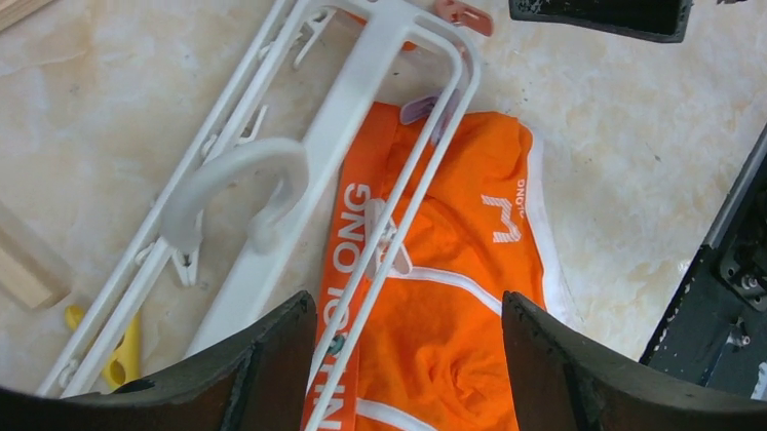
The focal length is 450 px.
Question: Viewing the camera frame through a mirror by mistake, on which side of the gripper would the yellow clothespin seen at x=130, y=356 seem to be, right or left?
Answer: right

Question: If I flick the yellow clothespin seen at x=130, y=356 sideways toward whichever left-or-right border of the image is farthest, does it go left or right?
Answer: right

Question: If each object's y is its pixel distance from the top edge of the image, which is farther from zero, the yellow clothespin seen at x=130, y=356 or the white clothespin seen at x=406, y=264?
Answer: the yellow clothespin

